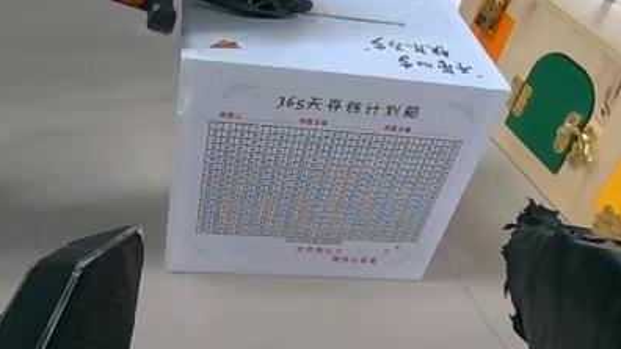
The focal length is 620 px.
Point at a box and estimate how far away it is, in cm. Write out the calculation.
Position in the image: (337, 124)
Edges: (179, 117), (487, 140)
Size in the image = √((487 - 179)² + (140 - 117)²) = 309 px
Actual size ≈ 15.9 cm
Distance from the camera = focal length × actual size / size in the image = 620 × 15.9 / 309 = 31.9 cm
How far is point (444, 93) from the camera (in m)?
0.30
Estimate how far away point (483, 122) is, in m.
0.31
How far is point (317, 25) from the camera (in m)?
0.32
